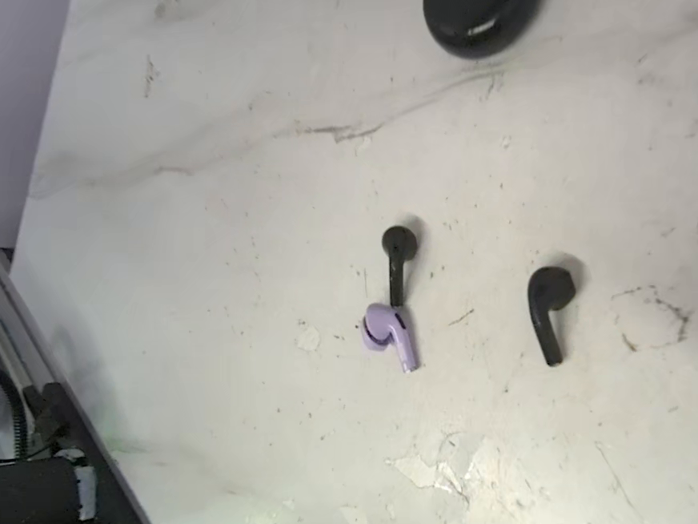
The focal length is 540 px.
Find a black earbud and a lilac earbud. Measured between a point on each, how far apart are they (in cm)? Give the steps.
Black earbud: at (550, 288), depth ≈ 18.8 cm
Lilac earbud: at (384, 328), depth ≈ 23.9 cm
Gap in the image plane ≈ 6.3 cm
Depth gap = 23.9 − 18.8 = 5.1 cm
Total distance = √(gap in the image plane² + depth gap²) = √(6.3² + 5.1²) = 8.1 cm
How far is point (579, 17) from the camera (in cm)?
19.6
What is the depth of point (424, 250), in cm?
23.3
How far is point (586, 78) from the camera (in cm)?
19.3
